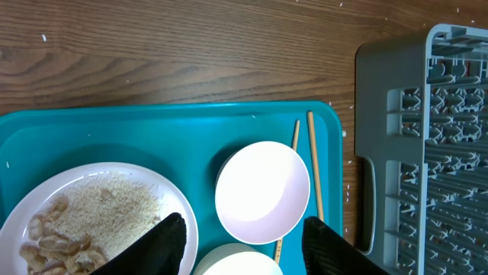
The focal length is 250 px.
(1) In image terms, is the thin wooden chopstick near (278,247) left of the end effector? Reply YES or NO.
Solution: NO
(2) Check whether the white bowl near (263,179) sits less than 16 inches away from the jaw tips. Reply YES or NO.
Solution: YES
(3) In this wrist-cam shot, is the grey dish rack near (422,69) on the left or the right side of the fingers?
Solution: right
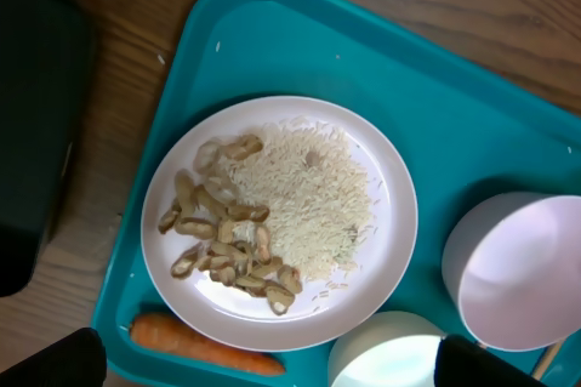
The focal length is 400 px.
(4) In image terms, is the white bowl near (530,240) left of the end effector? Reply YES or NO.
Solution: NO
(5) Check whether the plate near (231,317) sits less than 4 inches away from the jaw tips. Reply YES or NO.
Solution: NO
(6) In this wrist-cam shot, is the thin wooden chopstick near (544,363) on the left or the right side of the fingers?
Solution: right
